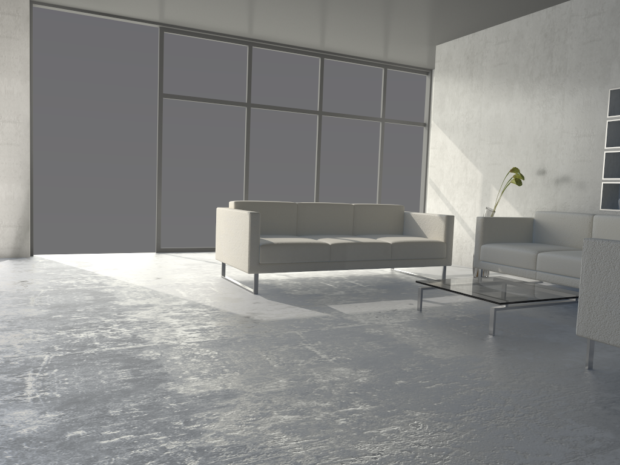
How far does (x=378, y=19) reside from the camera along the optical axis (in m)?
5.40

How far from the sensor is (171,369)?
222 cm

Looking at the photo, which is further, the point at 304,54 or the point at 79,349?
the point at 304,54

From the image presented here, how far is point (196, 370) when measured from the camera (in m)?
2.22

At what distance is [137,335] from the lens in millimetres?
2708

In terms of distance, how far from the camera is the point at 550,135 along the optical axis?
4.88 meters

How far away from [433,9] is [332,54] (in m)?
1.91

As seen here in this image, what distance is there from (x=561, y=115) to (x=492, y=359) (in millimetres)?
3112

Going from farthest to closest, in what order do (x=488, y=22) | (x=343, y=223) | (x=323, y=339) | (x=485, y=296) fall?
1. (x=488, y=22)
2. (x=343, y=223)
3. (x=485, y=296)
4. (x=323, y=339)

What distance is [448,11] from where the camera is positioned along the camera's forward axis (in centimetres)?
508

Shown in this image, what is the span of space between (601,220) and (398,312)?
1.96 m

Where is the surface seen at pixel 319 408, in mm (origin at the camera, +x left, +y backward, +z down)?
(-33, -1872, 615)

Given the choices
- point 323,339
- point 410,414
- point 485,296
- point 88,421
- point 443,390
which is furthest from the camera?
point 485,296

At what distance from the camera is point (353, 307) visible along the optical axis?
3.55 meters

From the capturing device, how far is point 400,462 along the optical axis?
1520mm

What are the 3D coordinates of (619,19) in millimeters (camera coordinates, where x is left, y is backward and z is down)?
(-2477, -4295, -1702)

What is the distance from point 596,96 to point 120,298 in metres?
4.07

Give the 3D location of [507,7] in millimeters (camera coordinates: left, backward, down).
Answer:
(-1809, -4928, -2064)

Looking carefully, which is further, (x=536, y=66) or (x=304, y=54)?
(x=304, y=54)

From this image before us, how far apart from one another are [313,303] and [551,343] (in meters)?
1.49

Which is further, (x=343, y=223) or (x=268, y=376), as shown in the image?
(x=343, y=223)

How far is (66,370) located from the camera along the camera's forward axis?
2164 mm

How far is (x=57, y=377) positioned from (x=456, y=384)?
157 cm
